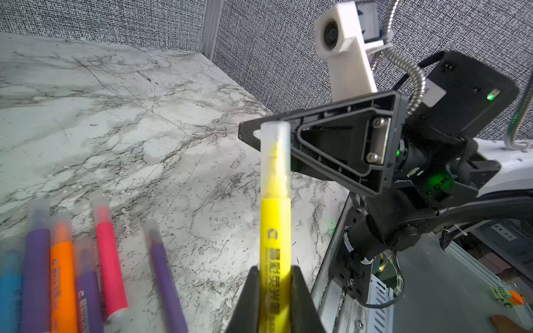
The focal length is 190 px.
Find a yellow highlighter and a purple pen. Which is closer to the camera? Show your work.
Yellow highlighter: pixel (274, 260), depth: about 8.5 cm
Purple pen: pixel (87, 295), depth: about 17.3 cm
Comparison: 8.5 < 17.3
Answer: yellow highlighter
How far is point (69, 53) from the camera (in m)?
0.385
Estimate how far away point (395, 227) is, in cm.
27.6
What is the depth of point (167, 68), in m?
0.518
